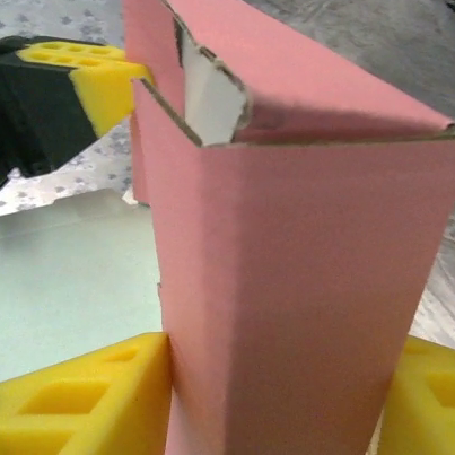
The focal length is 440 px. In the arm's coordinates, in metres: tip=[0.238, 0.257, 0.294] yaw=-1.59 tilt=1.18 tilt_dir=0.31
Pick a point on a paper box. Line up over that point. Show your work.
Paper box: pixel (303, 181)
Going straight down, the gripper lands at: (266, 351)
Gap right in the picture ≈ 0.038 m
Gap up in the picture ≈ 0.004 m
Picture right, in the arm's axes = (cos(yaw), sin(yaw)) = (cos(-1.59), sin(-1.59)) = (-0.019, -1.000)
Picture up, in the arm's axes = (-sin(yaw), cos(yaw)) = (1.000, -0.019)
Move = gap right × picture right + gap up × picture up = 0.038 × (-0.019, -1.000) + 0.004 × (1.000, -0.019) = (0.003, -0.038) m
Target = tip + move = (0.238, 0.257) + (0.003, -0.038) = (0.241, 0.219) m
Distance to move = √(0.003² + (-0.038)²) = 0.038 m
Lined up before moving (within 0.02 m)? 0.038 ≥ 0.02, so no
